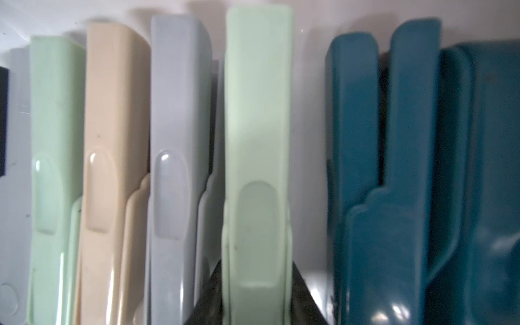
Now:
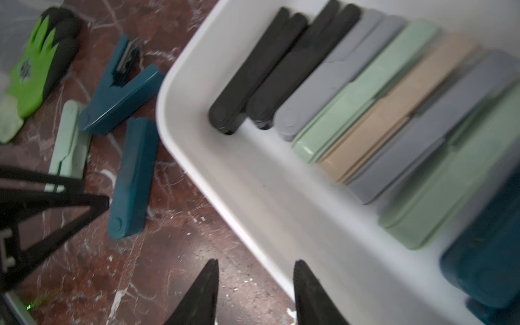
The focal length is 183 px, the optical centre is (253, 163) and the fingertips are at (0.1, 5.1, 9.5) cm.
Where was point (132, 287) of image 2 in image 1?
out of view
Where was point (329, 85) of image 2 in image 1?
[21, 211]
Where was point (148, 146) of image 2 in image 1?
out of view
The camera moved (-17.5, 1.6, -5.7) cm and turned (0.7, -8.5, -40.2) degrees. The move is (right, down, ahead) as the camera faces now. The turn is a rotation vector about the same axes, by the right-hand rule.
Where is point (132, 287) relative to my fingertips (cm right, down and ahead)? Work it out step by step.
Same point in image 1: out of view, so can't triangulate
Depth by eye ≈ 23.5 cm
Right of the camera ≈ -15.6 cm
Down from the camera ≈ 14.9 cm
From the fingertips = (right, down, depth) − fingertips = (-15.6, 14.9, 23.5) − (0.1, 5.1, 9.5) = (-15.7, 9.8, 14.0) cm
Between the fingers? no
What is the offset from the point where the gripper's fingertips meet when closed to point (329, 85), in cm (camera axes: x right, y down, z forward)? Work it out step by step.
Same point in image 1: (21, 211)
Lens distortion: small
Corrected for the turn = (21, 211) rotated by (-0.7, 8.5, 40.2) degrees = (99, 77)
Parallax in x = 99 − 329 = -230 px
Pixels from centre = 99 − 253 = -154 px
Depth = (focal length × move right − pixels from centre × move ahead) / parallax = (183 × (-17.5) − (-154) × (-5.7)) / (-230) = (-3202.5 − 877.8) / (-230) = -4080.3 / (-230) = 17.7 cm
Right of the camera ≈ 7.3 cm
Down from the camera ≈ -7.1 cm
From the fingertips = (right, down, depth) − fingertips = (7.3, -7.1, 17.7) − (0.1, 5.1, 9.5) = (7.2, -12.2, 8.2) cm
Between the fingers? no
